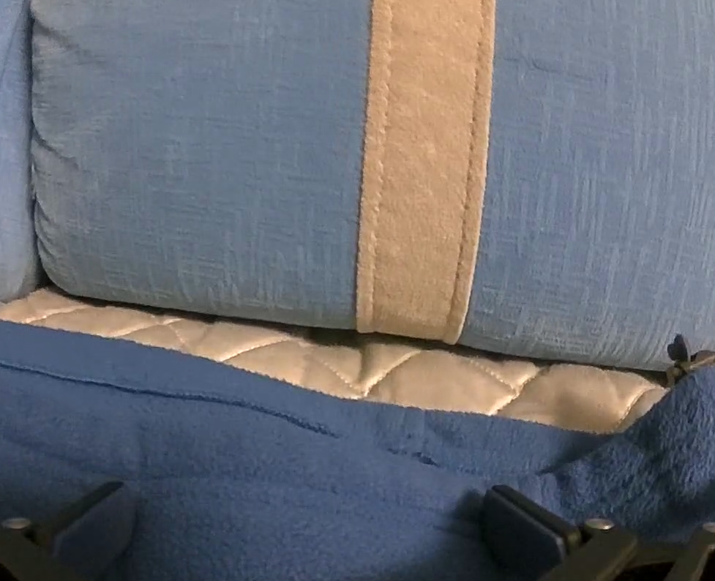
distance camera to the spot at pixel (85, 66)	18.6 cm
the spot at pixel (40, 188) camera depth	20.3 cm
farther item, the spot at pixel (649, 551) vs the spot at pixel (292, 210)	The spot at pixel (292, 210)
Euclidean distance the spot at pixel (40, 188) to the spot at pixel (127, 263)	5.4 cm
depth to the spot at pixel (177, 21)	17.8 cm
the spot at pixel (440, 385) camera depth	21.6 cm
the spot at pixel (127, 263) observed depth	20.9 cm
